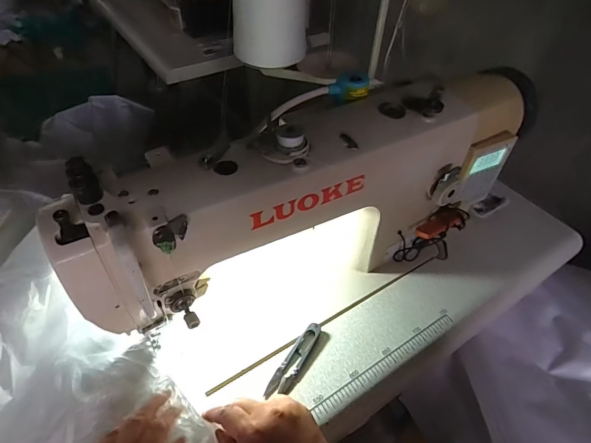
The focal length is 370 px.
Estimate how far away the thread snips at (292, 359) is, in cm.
43.2
